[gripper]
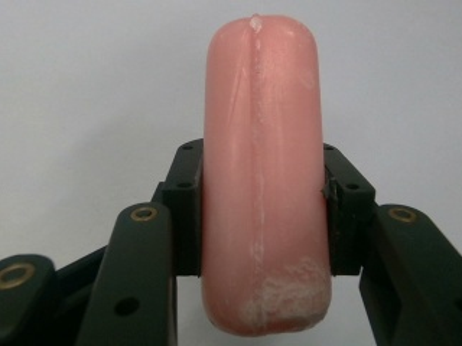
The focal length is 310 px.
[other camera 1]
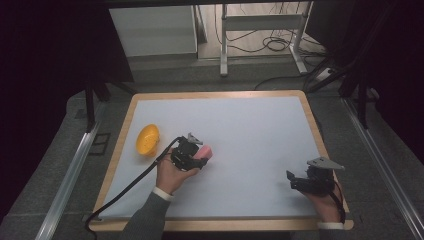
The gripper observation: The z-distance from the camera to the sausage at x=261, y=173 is 6.6 centimetres.
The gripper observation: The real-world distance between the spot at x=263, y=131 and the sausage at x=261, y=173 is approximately 0.9 centimetres.
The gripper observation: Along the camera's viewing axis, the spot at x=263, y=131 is 6.7 centimetres out.
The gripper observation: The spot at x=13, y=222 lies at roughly 15.8 centimetres from the camera.
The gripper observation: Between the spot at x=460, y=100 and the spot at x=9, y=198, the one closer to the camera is the spot at x=9, y=198.
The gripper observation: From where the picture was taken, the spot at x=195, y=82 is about 18.5 centimetres away.
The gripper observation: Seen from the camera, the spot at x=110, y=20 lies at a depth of 19.6 centimetres.
